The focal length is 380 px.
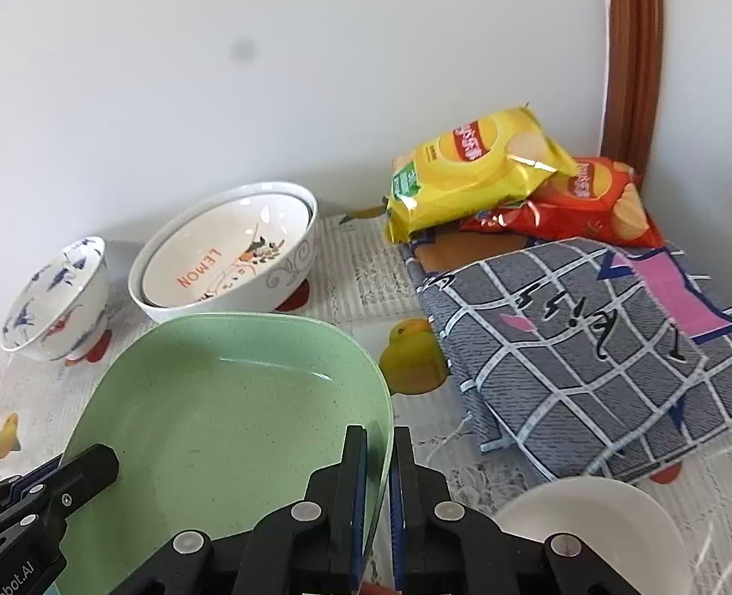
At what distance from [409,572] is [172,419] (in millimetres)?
139

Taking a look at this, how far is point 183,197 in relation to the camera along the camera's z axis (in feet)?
1.356

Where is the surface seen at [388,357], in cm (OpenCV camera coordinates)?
(1.7, 4.5, 28.1)

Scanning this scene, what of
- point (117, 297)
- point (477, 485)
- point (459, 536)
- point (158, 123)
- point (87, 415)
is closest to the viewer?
point (459, 536)

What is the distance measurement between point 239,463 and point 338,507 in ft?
0.264

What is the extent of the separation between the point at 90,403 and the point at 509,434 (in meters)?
0.229

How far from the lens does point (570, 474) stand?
0.151 meters

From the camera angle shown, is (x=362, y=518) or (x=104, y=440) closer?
(x=362, y=518)

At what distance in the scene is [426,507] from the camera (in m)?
0.076

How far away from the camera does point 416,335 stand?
0.287 m

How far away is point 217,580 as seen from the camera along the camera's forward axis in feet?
0.184

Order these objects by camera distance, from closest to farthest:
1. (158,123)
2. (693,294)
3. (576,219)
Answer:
1. (693,294)
2. (576,219)
3. (158,123)

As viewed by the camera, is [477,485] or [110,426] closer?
[110,426]

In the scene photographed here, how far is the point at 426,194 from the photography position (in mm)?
330

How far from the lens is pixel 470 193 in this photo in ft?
1.036

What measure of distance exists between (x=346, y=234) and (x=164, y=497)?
333 mm

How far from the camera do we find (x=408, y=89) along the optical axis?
38.6 cm

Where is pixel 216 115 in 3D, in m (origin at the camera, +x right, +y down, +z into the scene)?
(-0.166, -0.207, 0.363)

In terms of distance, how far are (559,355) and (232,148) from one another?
1.273 ft

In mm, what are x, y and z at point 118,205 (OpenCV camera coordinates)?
(-311, -126, 393)

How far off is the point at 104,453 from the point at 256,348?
8.8 centimetres

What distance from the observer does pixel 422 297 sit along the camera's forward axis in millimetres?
279

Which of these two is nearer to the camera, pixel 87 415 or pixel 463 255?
pixel 87 415
